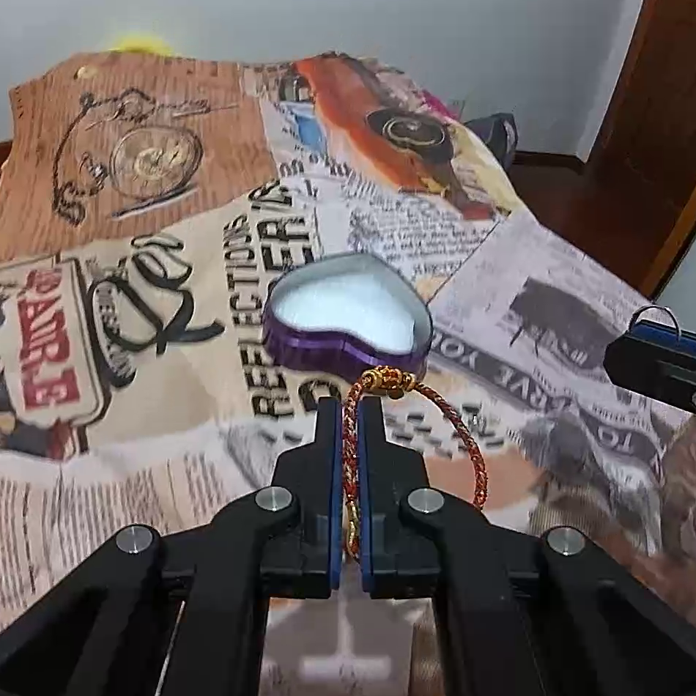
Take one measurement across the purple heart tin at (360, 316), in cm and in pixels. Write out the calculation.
True size ~ 10.2 cm
Edge pixels: (262, 325), (428, 310)
Size in pixels = sqrt((428 - 262)**2 + (325 - 310)**2) = 167 px
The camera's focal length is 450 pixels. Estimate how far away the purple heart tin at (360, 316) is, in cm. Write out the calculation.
Distance = focal length * true size / size in pixels = 450 * 10.2 / 167 = 27.5 cm
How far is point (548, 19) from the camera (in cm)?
152.1
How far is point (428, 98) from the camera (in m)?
0.830
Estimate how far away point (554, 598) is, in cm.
5.5
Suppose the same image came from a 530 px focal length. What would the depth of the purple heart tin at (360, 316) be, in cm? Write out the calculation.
Distance = focal length * true size / size in pixels = 530 * 10.2 / 167 = 32.4 cm
